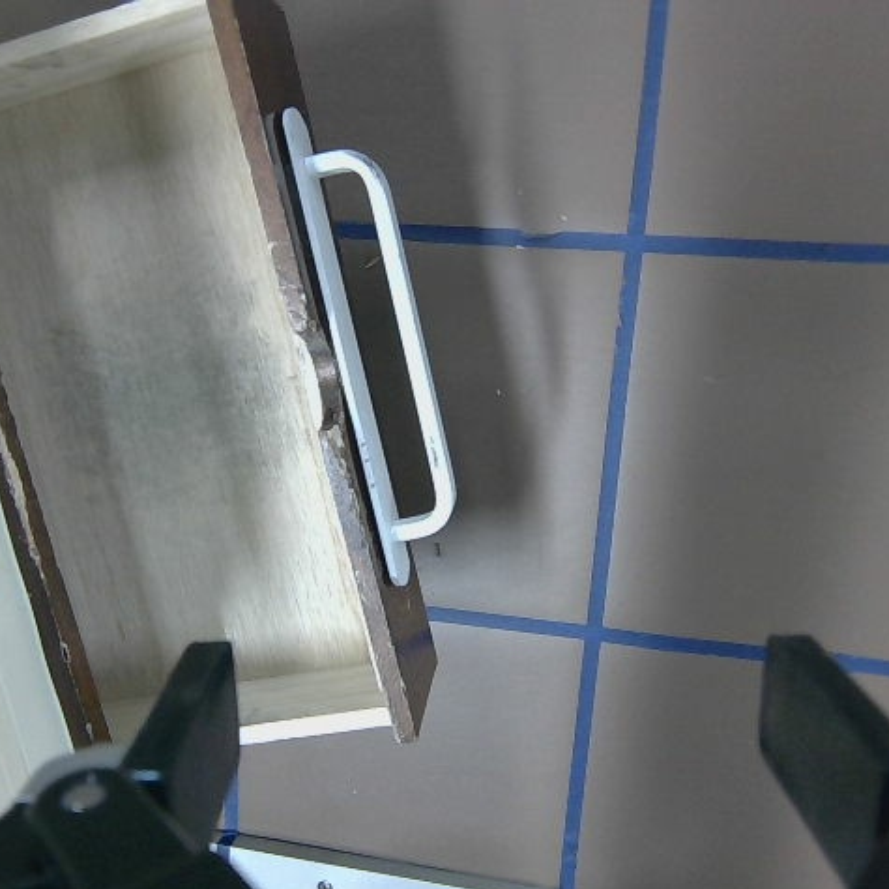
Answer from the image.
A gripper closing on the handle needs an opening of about 0.04 metres.
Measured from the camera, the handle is 0.35 metres away.
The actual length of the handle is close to 0.16 metres.
